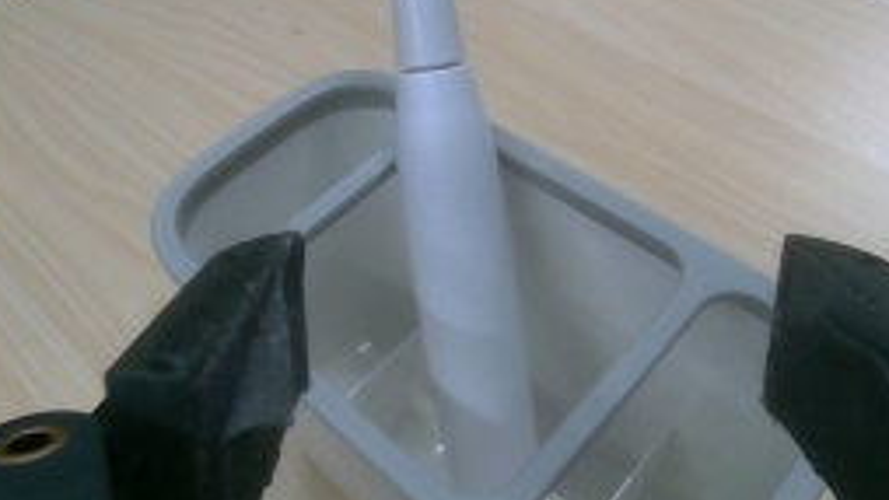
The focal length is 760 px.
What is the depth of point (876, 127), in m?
0.324
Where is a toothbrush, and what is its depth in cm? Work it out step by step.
Pixel: (453, 211)
Edges: (396, 158), (490, 145)
Size in the image = sqrt((490 - 396)^2 + (158 - 145)^2) = 95 px
Real size ≈ 2.1 cm
Depth = focal length * real size / size in the image = 760 * 2.1 / 95 = 16.8 cm
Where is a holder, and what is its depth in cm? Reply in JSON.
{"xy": [236, 173], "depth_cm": 19.0}
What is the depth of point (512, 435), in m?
0.180
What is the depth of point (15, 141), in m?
0.357
